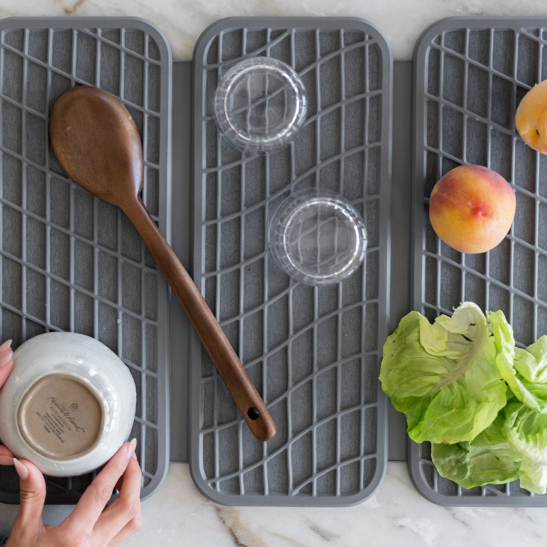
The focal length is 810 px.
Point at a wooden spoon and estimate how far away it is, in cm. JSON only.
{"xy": [119, 182], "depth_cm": 64.2}
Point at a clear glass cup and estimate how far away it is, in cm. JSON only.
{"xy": [318, 237], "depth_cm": 66.1}
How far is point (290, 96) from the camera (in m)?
0.654
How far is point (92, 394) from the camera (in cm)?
61.3
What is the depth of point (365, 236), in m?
0.654
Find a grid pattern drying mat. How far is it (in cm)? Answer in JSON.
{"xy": [65, 223], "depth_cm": 66.0}
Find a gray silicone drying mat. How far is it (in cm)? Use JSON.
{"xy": [274, 308], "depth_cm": 66.5}
